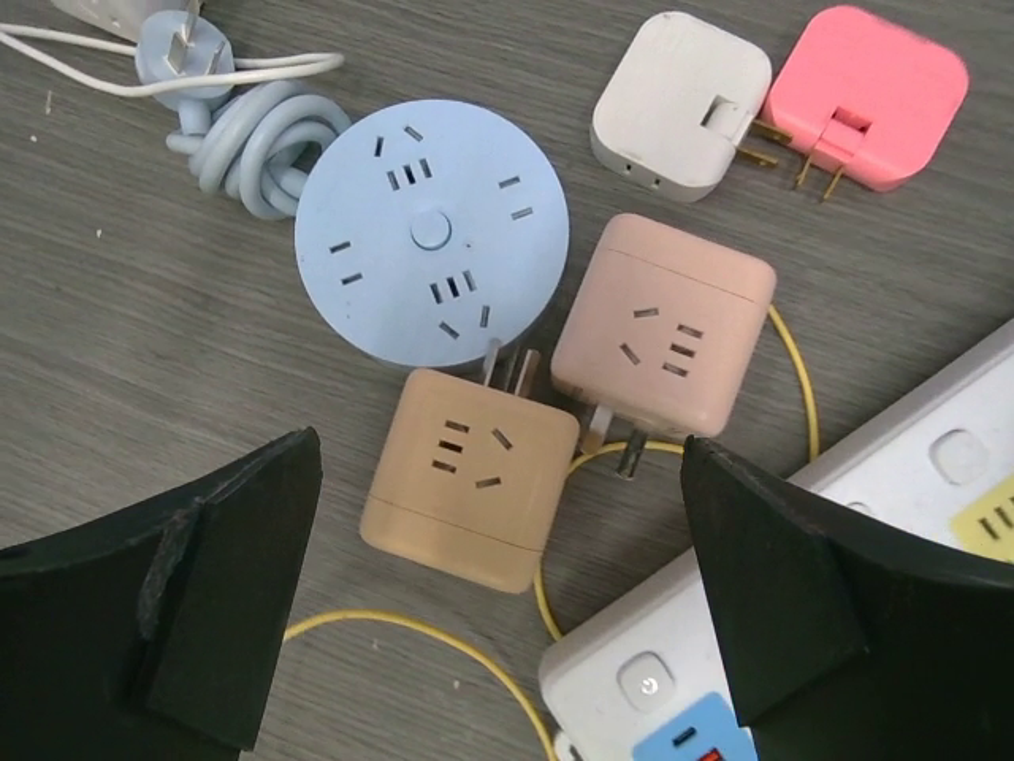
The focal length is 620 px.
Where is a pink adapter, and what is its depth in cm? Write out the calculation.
Location: (867, 94)
Opposite edges: (781, 71), (935, 149)
Size in pixels = √((935 − 781)² + (149 − 71)²) = 173 px
Real size ≈ 6.4 cm
Depth = focal length × real size / size in pixels = 620 × 6.4 / 173 = 22.9 cm
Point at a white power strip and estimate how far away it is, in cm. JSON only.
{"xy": [927, 466], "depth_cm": 20.0}
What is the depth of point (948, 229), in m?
0.24
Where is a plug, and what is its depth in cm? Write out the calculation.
Location: (469, 476)
Opposite edges: (390, 428), (561, 486)
Size in pixels = √((561 − 390)² + (486 − 428)²) = 181 px
Real size ≈ 5.5 cm
Depth = focal length × real size / size in pixels = 620 × 5.5 / 181 = 18.8 cm
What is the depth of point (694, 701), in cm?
19.4
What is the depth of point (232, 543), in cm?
10.3
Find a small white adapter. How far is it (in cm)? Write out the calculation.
Location: (682, 102)
Opposite edges: (658, 192), (731, 35)
Size in pixels = √((731 − 658)² + (192 − 35)²) = 173 px
Real size ≈ 6.6 cm
Depth = focal length × real size / size in pixels = 620 × 6.6 / 173 = 23.7 cm
